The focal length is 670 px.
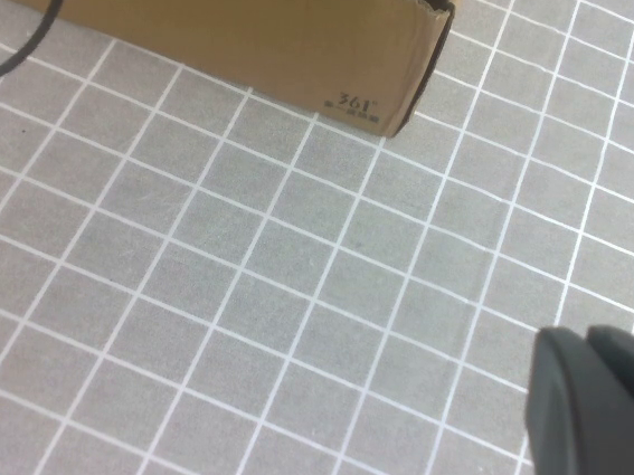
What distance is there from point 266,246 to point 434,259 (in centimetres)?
10.7

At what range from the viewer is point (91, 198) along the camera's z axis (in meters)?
0.412

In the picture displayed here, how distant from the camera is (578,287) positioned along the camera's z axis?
43.1cm

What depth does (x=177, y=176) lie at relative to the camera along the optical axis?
0.426 m

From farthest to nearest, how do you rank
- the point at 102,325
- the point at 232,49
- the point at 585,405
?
1. the point at 232,49
2. the point at 102,325
3. the point at 585,405

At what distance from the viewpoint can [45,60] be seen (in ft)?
1.464

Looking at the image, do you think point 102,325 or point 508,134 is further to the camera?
point 508,134

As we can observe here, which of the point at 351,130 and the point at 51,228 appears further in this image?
the point at 351,130

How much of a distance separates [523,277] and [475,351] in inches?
2.42

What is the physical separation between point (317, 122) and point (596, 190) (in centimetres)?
19.7

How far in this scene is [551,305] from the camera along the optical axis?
424mm

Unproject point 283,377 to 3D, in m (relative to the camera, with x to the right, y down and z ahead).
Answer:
(-0.019, 0.080, 0.384)

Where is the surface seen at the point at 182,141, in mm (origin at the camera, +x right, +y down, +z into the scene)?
(-86, -62, 436)

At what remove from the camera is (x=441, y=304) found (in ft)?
1.360

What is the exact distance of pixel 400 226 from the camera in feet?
1.421

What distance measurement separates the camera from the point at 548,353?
109mm

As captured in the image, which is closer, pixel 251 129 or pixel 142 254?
pixel 142 254

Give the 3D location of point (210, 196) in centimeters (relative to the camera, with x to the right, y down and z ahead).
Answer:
(-6.7, -2.6, 42.3)

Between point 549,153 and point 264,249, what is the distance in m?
0.213

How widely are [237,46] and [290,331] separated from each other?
17.7cm

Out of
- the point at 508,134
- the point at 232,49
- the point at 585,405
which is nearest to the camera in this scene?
the point at 585,405

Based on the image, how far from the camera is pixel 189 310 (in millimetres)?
393

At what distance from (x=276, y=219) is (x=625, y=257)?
23.1cm
